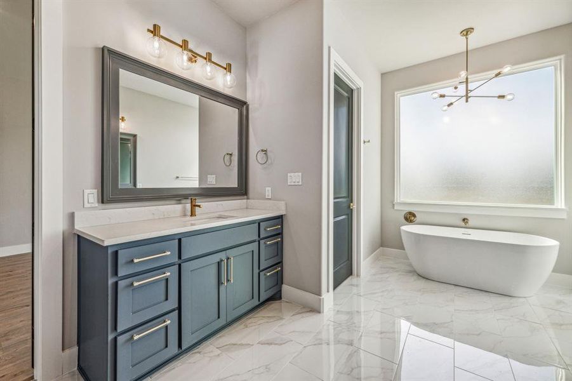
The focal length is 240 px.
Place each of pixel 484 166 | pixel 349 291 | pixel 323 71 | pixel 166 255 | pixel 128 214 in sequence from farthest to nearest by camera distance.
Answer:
pixel 484 166 > pixel 349 291 > pixel 323 71 > pixel 128 214 > pixel 166 255

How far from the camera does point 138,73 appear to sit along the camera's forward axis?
1788mm

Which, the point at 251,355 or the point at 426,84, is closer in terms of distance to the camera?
the point at 251,355

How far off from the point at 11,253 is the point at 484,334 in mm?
5137

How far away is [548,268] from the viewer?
2.34 metres

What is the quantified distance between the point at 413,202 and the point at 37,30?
13.4ft

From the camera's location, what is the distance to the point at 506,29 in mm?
2764

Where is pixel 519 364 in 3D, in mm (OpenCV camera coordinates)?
(1450, 1078, 1520)

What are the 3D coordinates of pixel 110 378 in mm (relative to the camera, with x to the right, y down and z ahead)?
(-868, 929, 1208)

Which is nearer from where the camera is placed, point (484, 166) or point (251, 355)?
point (251, 355)

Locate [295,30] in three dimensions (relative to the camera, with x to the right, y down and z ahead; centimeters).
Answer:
(9, -152, 234)

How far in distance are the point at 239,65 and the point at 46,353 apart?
2.73 m

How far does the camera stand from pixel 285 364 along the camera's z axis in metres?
1.53

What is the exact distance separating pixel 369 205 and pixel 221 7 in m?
2.86

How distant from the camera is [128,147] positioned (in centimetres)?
176

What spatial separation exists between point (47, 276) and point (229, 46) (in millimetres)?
2408

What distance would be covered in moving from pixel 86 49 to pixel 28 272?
257cm

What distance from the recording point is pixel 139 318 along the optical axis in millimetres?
1313

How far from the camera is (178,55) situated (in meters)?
2.04

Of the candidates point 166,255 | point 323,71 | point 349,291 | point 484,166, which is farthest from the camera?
point 484,166

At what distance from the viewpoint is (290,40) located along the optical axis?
2375mm

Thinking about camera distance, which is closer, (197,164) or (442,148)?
(197,164)

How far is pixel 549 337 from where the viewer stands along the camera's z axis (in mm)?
1797
